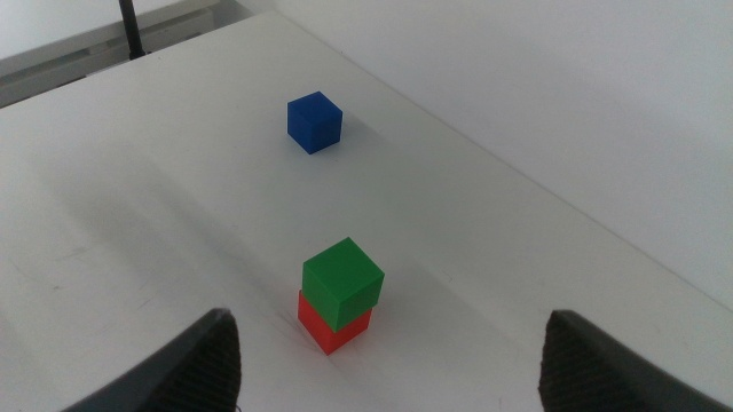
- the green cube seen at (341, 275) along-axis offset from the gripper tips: 0.280 m
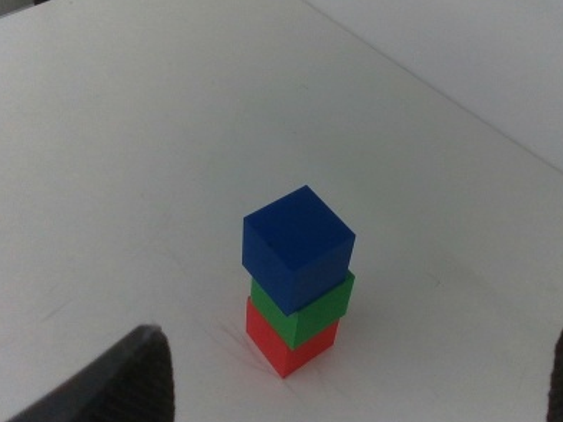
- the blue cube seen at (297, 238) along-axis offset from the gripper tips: 0.260 m
